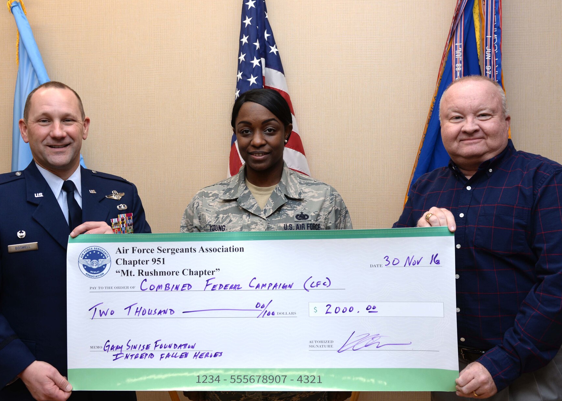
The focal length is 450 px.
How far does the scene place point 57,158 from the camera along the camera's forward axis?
5.26ft

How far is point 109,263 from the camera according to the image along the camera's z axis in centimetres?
155

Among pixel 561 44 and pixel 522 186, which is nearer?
pixel 522 186

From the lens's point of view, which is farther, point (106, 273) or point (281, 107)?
point (281, 107)

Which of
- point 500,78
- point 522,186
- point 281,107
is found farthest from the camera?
point 500,78

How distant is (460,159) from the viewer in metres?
1.65

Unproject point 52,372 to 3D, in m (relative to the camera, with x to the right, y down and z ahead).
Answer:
(-0.75, 0.57, 1.47)

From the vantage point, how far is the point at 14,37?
2709 mm

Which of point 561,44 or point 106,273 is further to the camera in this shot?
point 561,44

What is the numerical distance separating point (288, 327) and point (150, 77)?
1822 mm

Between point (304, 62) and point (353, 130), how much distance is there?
1.60 ft

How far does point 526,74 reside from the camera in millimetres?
2531

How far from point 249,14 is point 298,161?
0.87 meters

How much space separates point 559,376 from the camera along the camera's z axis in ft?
5.18

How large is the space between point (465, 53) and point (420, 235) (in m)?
1.38

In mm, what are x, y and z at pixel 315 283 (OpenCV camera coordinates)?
(117, 281, 1536)

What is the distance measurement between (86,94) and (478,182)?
2.25m

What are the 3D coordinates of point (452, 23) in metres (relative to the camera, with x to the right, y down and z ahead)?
(0.90, -0.93, 2.39)

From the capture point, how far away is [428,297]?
1.51 metres

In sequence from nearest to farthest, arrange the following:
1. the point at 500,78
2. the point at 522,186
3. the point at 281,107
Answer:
the point at 522,186 → the point at 281,107 → the point at 500,78

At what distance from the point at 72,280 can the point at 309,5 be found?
1.98 metres

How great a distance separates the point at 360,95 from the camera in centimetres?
261

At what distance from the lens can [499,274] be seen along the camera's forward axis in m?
1.54
